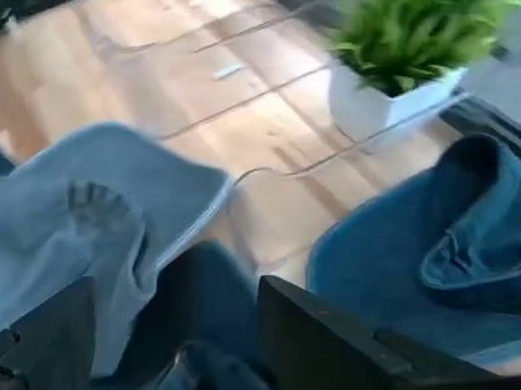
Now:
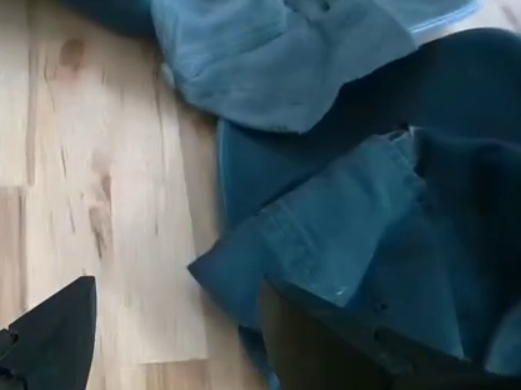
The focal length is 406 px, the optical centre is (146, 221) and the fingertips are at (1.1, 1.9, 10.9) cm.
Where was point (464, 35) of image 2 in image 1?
[200, 246]
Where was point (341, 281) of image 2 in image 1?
out of view
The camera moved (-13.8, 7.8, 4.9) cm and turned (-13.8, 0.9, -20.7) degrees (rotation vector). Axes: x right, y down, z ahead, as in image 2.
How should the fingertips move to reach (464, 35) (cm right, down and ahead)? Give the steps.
Same point in image 1: (200, 246)
Lens distortion: small
Corrected for the turn = (200, 246) rotated by (13.8, -0.9, 20.7) degrees = (199, 166)
Shift in x = 199 - 464 = -265 px
Pixels from centre = 199 - 146 = 53 px
Depth = (focal length * move right - pixels from centre * move ahead) / shift = (406 * (-13.8) - 53 * 4.9) / (-265) = (-5602.8 - 259.7) / (-265) = -5862.5 / (-265) = 22.1 cm
Right of the camera ~ 17.5 cm
Down from the camera ~ -10.3 cm
From the fingertips = (right, down, depth) - fingertips = (17.5, -10.3, 22.1) - (1.1, 1.9, 10.9) = (16.4, -12.2, 11.2) cm
Would closing now pinch that exact spot? no
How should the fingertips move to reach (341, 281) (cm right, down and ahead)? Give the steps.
Same point in image 1: out of view, so can't triangulate
Depth by eye ~ 17.2 cm
Right of the camera = (x - centre x) * depth / focal length = (341 - 146) * 17.2 / 406 = 8.3 cm
Down from the camera = (y - centre y) * depth / focal length = (281 - 221) * 17.2 / 406 = 2.5 cm
From the fingertips = (right, down, depth) - fingertips = (8.3, 2.5, 17.2) - (1.1, 1.9, 10.9) = (7.2, 0.6, 6.3) cm
Would closing now pinch that exact spot? no
